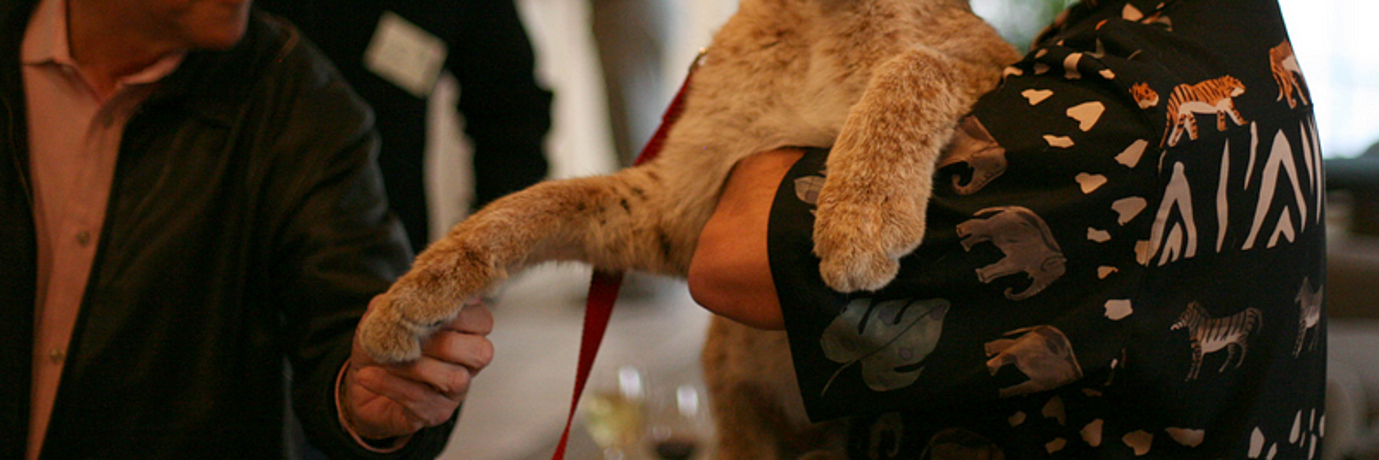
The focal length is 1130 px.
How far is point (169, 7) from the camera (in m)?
0.64
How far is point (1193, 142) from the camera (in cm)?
50.2
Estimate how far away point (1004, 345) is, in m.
0.50
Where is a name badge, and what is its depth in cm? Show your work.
Location: (405, 55)
Edges: (376, 30), (435, 81)
Size in the image = sqrt((435 - 376)^2 + (81 - 30)^2) = 78 px
Physical size ≈ 8.0 cm
Distance from the camera = focal length * physical size / size in the image = 1130 * 8.0 / 78 = 115.9 cm
